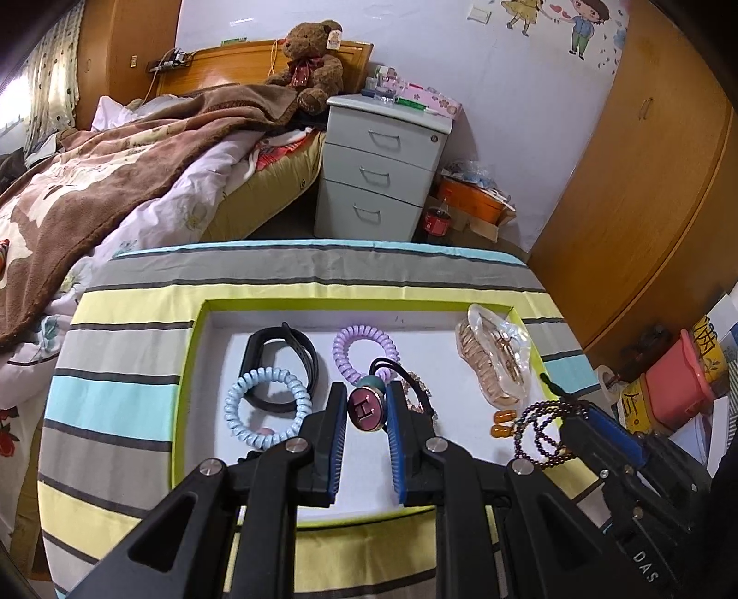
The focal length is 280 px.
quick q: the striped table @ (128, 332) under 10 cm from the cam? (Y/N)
N
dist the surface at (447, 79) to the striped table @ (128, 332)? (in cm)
Straight line: 137.6 cm.
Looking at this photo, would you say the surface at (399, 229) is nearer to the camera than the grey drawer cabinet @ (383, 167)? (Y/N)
N
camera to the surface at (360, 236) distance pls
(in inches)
42.1 in from the camera.
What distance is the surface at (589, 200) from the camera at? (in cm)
That's 78.7 cm.
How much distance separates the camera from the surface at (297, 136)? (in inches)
About 31.7 in from the camera.
